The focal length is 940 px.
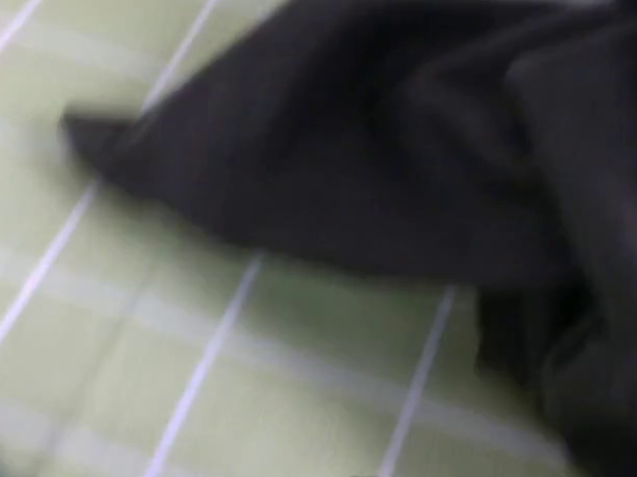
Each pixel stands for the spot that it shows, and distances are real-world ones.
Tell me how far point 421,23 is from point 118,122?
0.089 m

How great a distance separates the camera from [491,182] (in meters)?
0.207

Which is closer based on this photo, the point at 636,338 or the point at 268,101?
the point at 636,338

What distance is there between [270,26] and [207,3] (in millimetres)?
76

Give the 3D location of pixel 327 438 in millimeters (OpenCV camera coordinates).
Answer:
(2, 47, 218)

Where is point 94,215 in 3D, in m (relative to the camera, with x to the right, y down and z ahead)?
(-0.059, -0.006, 0.248)

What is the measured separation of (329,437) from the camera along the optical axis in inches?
8.59

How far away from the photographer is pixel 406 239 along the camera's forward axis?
212mm

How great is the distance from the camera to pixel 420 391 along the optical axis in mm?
227

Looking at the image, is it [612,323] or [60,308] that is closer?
[612,323]

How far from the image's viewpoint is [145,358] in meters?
0.223

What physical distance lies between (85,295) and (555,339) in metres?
0.113

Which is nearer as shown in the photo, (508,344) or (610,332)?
(610,332)

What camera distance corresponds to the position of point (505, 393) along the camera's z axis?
9.03 inches

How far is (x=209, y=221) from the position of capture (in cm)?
23.0

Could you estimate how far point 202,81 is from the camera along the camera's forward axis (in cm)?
23.6

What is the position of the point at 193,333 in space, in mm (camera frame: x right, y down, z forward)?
(-31, 23, 228)

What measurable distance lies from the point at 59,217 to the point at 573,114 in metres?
0.132

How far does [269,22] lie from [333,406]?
0.314ft

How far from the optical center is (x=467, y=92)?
0.215 metres

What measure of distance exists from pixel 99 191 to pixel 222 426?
77mm
